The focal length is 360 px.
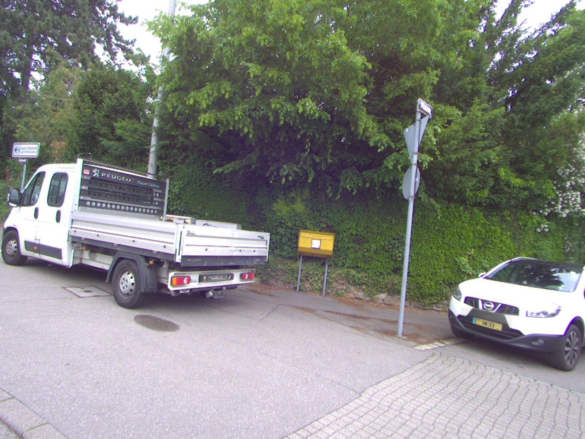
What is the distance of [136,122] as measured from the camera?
10.3 metres

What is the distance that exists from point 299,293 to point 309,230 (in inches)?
59.6

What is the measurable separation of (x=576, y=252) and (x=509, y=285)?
6.60 metres

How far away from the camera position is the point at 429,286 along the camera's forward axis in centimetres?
897

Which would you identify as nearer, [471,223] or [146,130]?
[471,223]

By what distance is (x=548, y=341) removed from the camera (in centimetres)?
526

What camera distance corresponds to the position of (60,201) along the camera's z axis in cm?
651

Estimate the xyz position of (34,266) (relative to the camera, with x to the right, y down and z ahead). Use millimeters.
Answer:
(-5700, 992, 7753)

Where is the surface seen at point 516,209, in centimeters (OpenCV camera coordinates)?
(580, -25, 956)

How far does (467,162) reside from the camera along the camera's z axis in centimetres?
788

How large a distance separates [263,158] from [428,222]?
4274 millimetres

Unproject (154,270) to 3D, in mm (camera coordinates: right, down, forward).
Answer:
(-2039, 718, 5246)

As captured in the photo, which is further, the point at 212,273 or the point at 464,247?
the point at 464,247

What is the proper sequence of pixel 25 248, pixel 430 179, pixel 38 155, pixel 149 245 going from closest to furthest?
pixel 149 245 → pixel 25 248 → pixel 430 179 → pixel 38 155

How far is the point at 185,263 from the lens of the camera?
490 cm

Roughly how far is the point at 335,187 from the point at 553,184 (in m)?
5.69

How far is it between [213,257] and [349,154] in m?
4.27

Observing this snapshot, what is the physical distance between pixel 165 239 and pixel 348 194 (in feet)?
17.5

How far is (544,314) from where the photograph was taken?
5.34m

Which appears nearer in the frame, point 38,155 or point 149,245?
point 149,245

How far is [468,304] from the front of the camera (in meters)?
6.12

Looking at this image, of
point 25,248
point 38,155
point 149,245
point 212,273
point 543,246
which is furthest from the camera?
point 38,155

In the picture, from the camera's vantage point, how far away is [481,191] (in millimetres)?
9291
